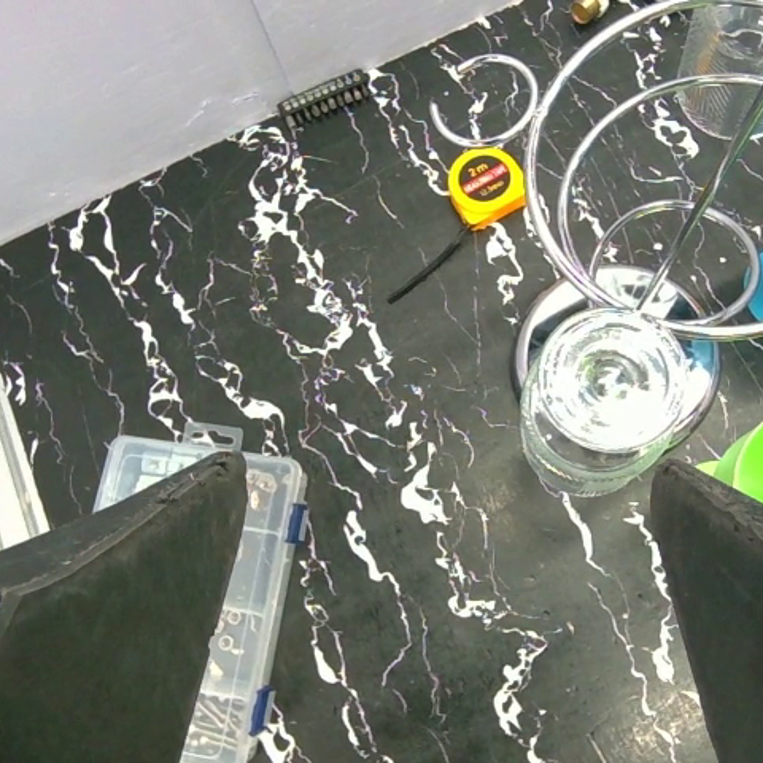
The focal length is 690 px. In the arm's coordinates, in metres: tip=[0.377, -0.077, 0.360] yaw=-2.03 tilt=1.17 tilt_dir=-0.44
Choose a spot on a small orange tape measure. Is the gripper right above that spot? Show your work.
Small orange tape measure: pixel (485, 189)
Going straight down, the gripper lands at: (480, 553)
Error right in the image ≈ 0.007 m
Error up in the image ≈ 0.269 m
Image right, in the arm's axes = (cos(yaw), sin(yaw)) = (cos(-2.03), sin(-2.03)) = (-0.443, -0.896)
Image up, in the arm's axes = (-sin(yaw), cos(yaw)) = (0.896, -0.443)
Move = error right × image right + error up × image up = 0.007 × (-0.443, -0.896) + 0.269 × (0.896, -0.443) = (0.238, -0.125) m
New position = tip + move = (0.377, -0.077) + (0.238, -0.125) = (0.615, -0.202) m
Length of the move = √(0.238² + (-0.125)²) = 0.269 m
Lined up (within 0.02 m)? 0.269 ≥ 0.02, so no
